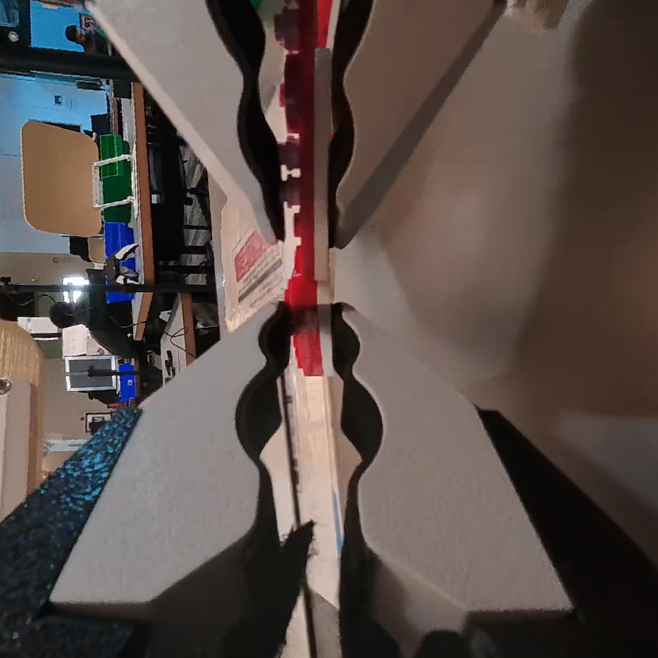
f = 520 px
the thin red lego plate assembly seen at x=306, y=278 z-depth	0.125 m
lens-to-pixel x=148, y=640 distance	0.058 m
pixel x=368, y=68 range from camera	0.090 m
